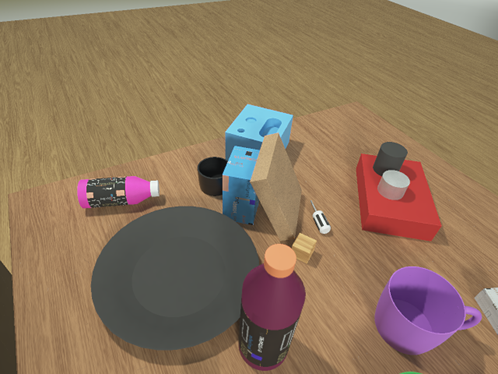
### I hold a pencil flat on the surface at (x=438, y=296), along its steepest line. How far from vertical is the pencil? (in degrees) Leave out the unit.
2

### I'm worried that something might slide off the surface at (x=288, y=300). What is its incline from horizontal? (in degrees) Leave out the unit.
62

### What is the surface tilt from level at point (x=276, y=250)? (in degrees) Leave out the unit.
0

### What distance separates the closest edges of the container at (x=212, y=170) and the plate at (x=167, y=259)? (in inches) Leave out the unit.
2

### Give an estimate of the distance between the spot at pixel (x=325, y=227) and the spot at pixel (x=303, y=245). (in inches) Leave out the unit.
3

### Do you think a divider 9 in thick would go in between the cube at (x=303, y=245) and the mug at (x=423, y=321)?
No

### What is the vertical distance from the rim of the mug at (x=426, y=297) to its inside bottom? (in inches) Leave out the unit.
3

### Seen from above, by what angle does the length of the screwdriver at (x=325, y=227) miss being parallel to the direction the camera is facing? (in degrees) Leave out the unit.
16

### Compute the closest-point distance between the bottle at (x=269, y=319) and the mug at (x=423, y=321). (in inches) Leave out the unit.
5

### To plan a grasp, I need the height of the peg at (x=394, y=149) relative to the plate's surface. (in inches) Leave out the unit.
2

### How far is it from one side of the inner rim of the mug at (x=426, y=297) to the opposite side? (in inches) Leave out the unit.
4

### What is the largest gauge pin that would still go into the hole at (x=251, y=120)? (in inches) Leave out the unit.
1

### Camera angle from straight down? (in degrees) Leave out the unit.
47

